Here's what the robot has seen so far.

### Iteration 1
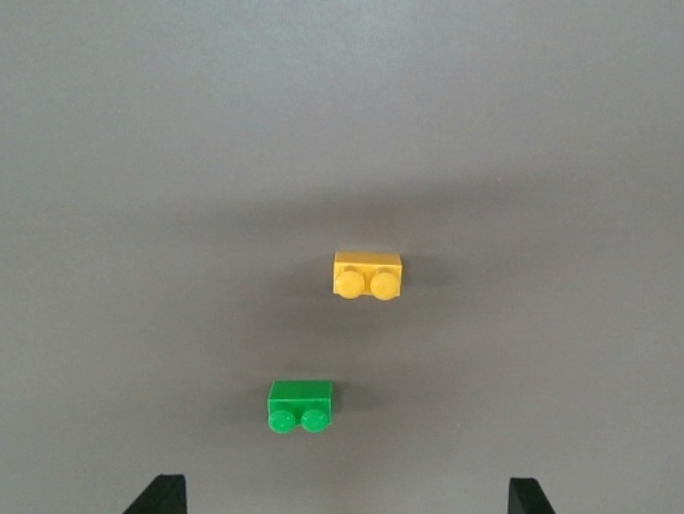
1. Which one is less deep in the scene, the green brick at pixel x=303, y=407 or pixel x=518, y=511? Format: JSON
{"result": "pixel x=518, y=511"}
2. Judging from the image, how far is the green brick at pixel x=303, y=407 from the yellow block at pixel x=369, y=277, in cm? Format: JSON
{"result_cm": 15.2}

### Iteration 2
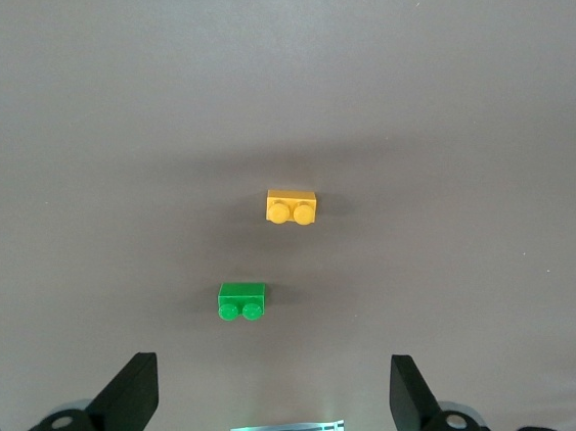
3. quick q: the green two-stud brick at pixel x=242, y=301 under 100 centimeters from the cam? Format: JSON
{"result": true}
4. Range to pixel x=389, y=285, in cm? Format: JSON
{"result_cm": 59.0}
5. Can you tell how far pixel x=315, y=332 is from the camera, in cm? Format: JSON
{"result_cm": 61.5}

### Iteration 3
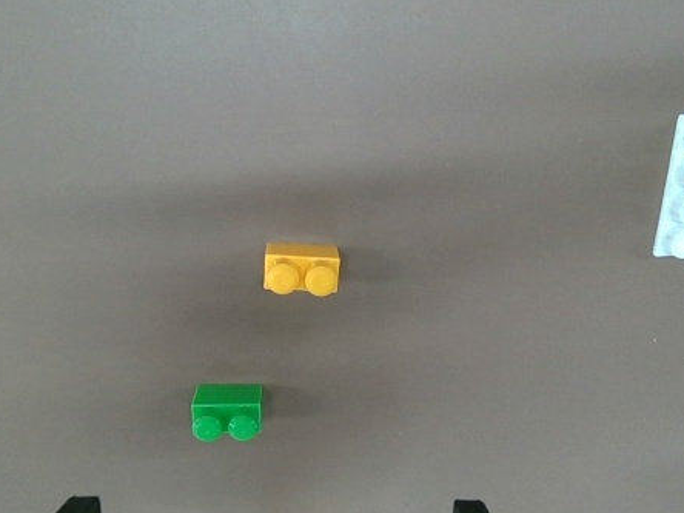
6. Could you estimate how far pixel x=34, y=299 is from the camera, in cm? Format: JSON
{"result_cm": 52.4}
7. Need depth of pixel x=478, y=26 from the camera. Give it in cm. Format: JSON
{"result_cm": 49.3}
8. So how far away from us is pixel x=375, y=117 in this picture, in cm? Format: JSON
{"result_cm": 50.6}
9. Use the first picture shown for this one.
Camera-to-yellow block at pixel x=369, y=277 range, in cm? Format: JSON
{"result_cm": 50.1}
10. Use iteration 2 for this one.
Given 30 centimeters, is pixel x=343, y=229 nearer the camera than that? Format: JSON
{"result": false}
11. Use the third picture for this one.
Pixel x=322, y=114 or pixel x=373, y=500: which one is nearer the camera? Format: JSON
{"result": "pixel x=322, y=114"}
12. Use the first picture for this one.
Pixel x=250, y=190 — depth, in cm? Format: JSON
{"result_cm": 52.3}
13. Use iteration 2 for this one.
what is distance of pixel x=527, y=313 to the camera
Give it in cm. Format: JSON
{"result_cm": 61.4}
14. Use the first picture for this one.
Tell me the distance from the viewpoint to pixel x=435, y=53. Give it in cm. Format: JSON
{"result_cm": 48.5}
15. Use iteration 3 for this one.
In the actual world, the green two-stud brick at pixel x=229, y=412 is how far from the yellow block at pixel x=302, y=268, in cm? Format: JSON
{"result_cm": 15.3}
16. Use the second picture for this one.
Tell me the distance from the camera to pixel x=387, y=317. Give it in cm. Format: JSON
{"result_cm": 60.9}
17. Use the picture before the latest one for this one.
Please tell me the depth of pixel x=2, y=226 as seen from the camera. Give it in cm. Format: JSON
{"result_cm": 54.3}
